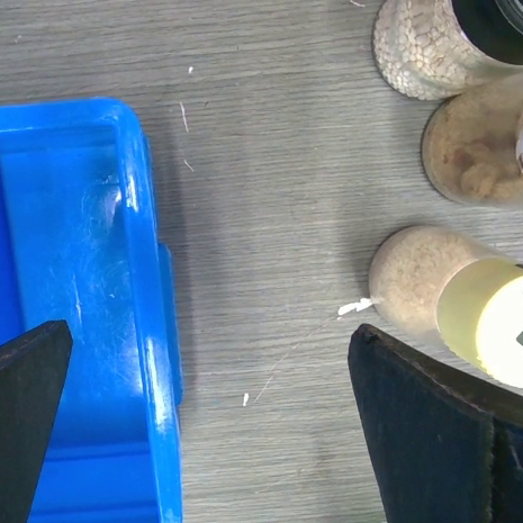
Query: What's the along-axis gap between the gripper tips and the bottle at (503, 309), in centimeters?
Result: Roughly 2.4 cm
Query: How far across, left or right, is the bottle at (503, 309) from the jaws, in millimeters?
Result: Right by 112 mm
